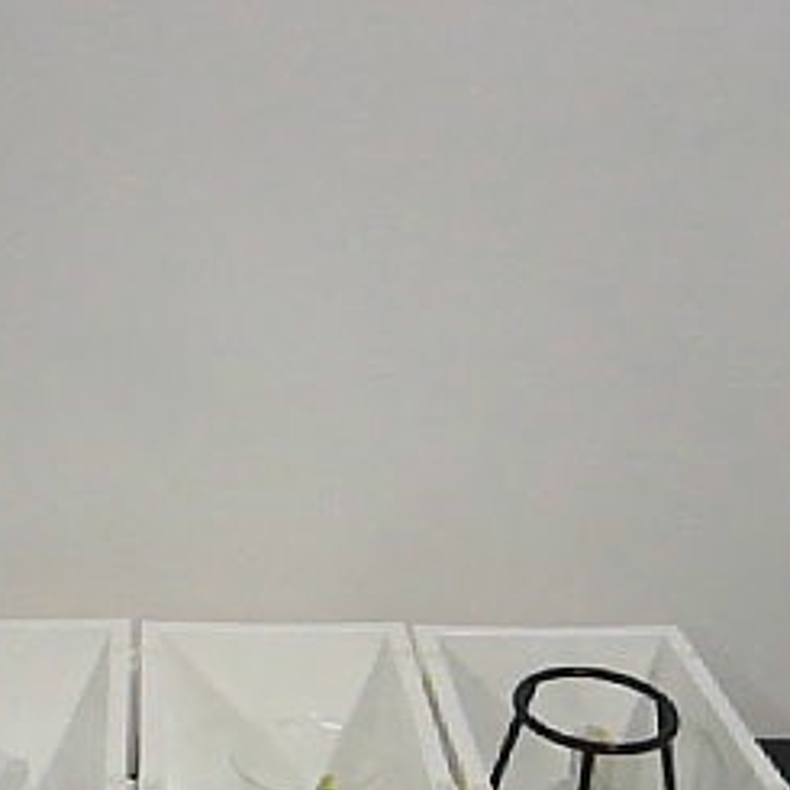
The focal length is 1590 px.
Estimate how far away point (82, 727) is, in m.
0.94
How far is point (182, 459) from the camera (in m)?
0.94
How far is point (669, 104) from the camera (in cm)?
86.0
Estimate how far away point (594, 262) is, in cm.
89.5
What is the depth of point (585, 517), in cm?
95.0
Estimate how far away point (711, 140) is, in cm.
87.1
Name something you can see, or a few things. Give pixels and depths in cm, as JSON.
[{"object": "glass alcohol burner", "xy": [543, 772], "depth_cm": 93.9}, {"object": "black metal tripod stand", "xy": [523, 688], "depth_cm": 91.0}]
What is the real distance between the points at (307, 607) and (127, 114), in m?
0.31
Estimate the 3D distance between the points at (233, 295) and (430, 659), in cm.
23.4
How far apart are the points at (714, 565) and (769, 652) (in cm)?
7.8
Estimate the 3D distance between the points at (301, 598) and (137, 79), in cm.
32.0
